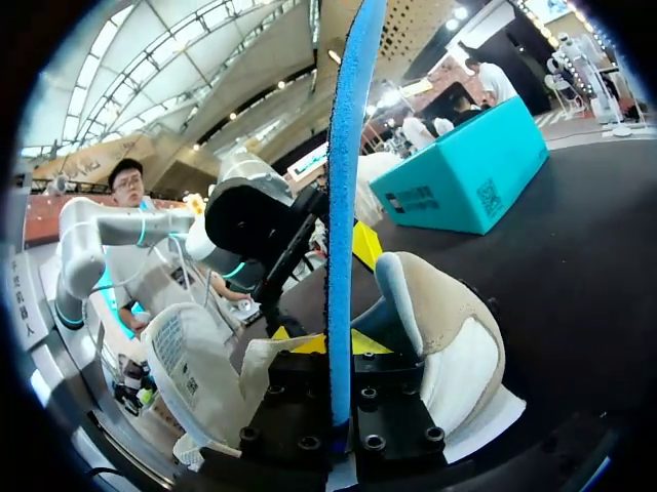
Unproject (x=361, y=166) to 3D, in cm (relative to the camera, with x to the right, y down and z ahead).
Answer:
(9.6, -44.2, 105.1)

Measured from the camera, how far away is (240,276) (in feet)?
1.136

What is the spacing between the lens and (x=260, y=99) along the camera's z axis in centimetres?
471.3

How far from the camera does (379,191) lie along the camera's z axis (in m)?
0.531

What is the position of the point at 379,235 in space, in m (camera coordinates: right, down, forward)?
(0.107, -0.051, 0.637)

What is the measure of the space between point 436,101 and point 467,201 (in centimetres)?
599.2

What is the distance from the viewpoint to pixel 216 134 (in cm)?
472.2

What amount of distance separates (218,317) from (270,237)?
29.94 inches

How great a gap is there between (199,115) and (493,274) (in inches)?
247.59

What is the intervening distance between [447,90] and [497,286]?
21.145 feet

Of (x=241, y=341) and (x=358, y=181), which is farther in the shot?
(x=358, y=181)

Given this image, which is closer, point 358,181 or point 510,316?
point 510,316

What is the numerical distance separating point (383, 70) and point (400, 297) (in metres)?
6.954

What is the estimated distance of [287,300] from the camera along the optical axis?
2.245 ft

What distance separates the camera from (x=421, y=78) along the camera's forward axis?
4.240 m

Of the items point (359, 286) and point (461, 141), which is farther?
point (359, 286)

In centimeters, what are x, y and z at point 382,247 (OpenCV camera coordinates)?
(9.5, -1.1, 52.1)

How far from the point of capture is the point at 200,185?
5.464m

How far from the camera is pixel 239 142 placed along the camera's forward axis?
17.995 ft

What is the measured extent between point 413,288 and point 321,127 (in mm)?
7367

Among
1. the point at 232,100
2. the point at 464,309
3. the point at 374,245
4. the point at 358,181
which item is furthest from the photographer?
the point at 232,100

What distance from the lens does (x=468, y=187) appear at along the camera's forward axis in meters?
0.239

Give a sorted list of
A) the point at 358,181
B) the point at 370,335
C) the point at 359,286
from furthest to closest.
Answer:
the point at 358,181 > the point at 359,286 > the point at 370,335
